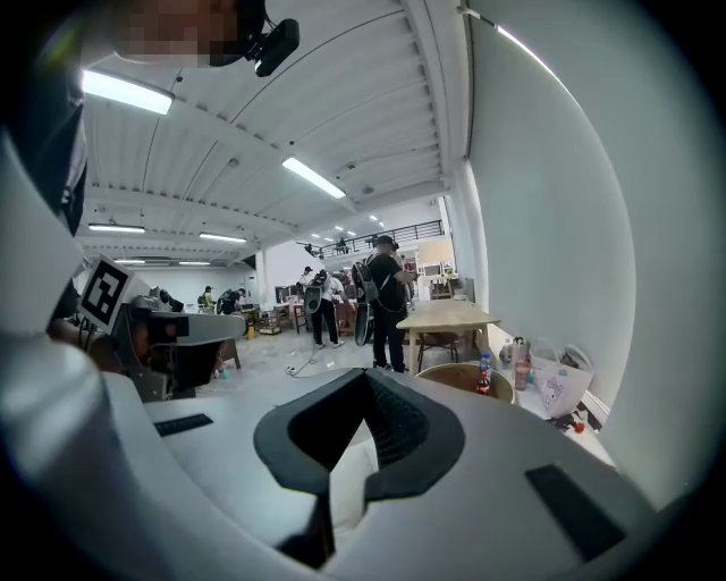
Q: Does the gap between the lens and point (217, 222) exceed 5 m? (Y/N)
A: N
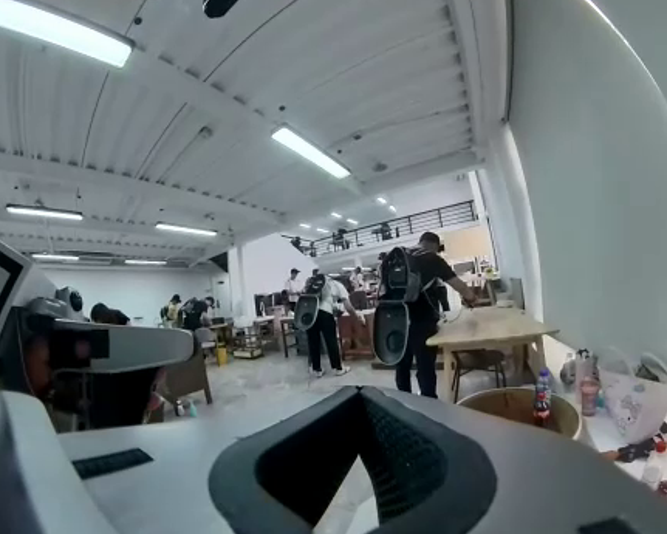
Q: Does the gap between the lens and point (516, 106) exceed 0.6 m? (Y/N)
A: Y
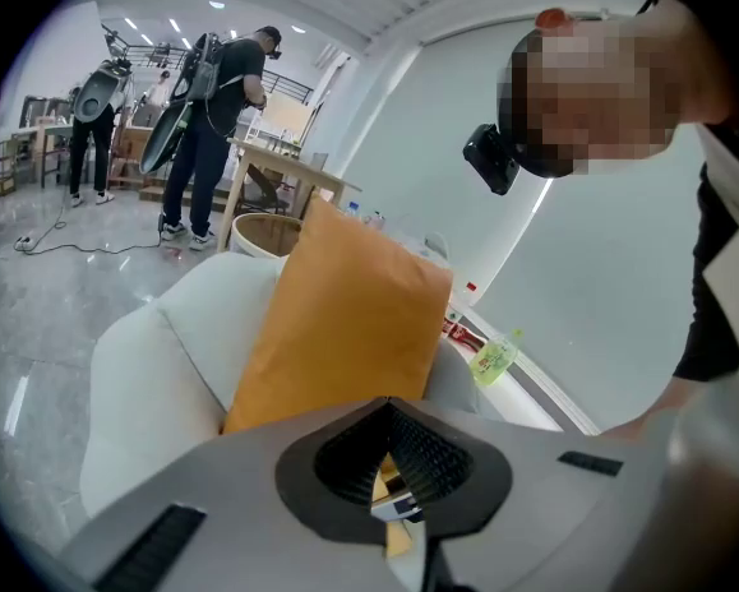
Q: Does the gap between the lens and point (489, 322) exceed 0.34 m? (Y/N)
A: Y
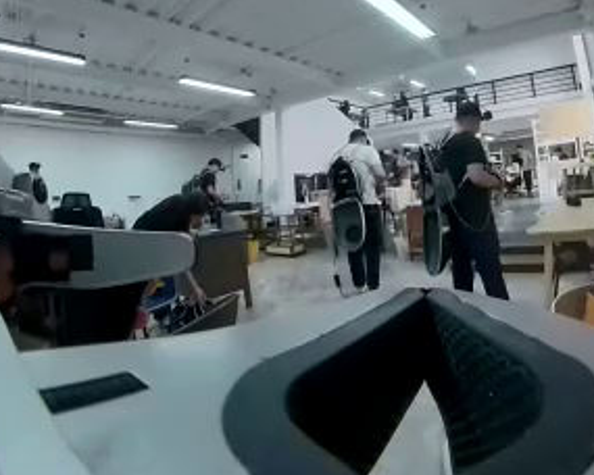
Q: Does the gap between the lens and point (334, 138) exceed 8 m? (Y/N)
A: N
